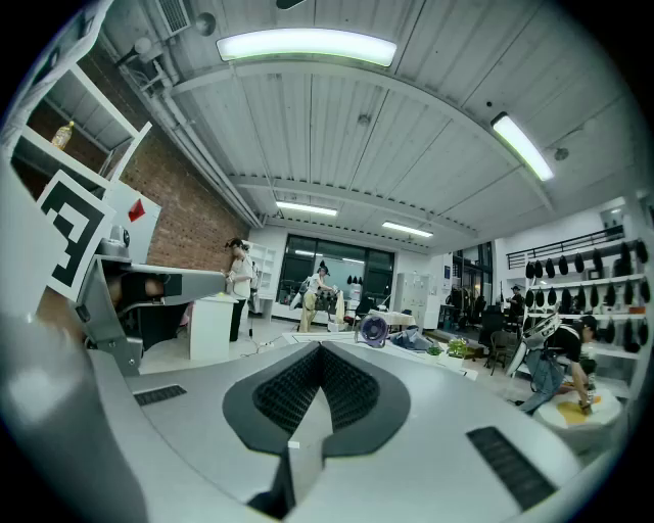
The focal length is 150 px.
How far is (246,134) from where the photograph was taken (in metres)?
1.63

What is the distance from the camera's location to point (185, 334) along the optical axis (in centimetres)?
164.2

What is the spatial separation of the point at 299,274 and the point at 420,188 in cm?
365.0

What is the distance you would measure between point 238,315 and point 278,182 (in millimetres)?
2381

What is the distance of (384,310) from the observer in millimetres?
3167

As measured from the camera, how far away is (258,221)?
381.1cm

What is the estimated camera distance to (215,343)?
1.52 meters

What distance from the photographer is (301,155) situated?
2005mm

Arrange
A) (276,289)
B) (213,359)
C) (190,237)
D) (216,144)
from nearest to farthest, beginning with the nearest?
1. (213,359)
2. (216,144)
3. (190,237)
4. (276,289)

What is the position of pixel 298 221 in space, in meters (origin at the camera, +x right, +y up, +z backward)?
(-0.700, 1.357, -4.480)

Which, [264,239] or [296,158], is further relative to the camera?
[264,239]

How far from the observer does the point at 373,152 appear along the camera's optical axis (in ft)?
5.65

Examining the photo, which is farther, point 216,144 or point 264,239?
point 264,239

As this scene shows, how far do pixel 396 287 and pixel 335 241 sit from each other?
2307 millimetres

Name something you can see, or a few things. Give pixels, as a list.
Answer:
- table (408, 354)

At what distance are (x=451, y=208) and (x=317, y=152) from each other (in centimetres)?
261.6

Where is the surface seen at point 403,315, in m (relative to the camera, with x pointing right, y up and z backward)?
(1.650, -0.994, -2.869)

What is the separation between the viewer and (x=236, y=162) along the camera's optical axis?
223.2 centimetres
